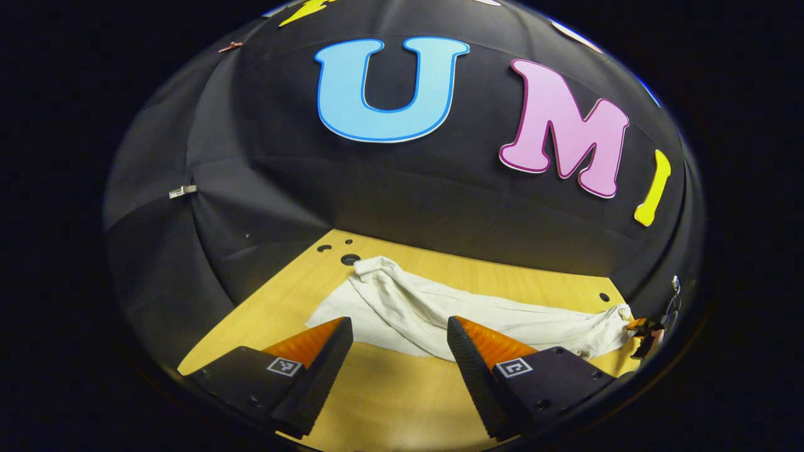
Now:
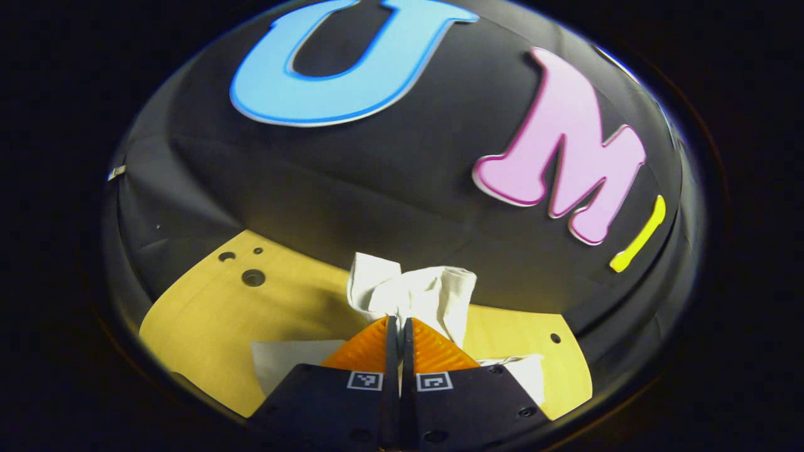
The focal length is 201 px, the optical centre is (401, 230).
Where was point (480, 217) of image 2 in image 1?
[512, 185]
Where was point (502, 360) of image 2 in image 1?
[557, 309]
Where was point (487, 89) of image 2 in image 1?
[492, 104]
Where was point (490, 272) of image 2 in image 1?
[532, 229]
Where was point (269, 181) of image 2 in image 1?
[364, 181]
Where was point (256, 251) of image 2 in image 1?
[347, 242]
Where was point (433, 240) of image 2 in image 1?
[486, 207]
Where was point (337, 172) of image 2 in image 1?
[416, 169]
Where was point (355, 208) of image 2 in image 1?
[431, 191]
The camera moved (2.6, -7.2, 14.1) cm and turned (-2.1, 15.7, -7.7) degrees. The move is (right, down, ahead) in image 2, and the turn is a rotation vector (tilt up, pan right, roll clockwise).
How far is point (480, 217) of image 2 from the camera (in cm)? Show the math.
Same point in image 1: (512, 185)
Lens distortion: too large to triangulate
Depth ≈ 25.2 cm
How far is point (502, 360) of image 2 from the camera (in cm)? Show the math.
Same point in image 1: (557, 309)
Lens distortion: too large to triangulate
Depth ≈ 31.2 cm
